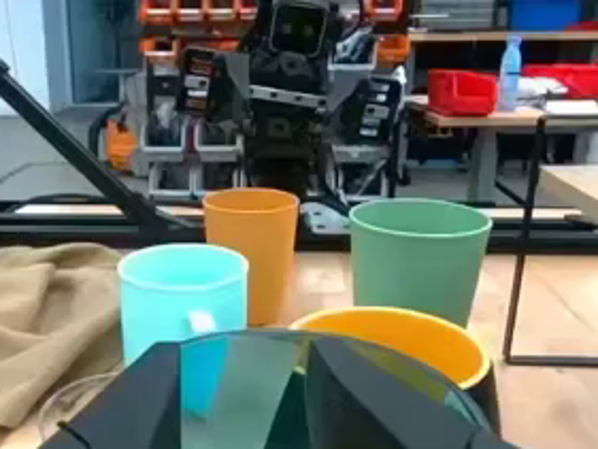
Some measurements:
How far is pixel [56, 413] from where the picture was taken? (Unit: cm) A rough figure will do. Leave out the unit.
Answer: 43
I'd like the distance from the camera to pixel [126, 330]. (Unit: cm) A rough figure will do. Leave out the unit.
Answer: 43
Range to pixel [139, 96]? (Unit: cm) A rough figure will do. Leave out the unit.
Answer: 247
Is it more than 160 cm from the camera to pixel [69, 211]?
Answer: no
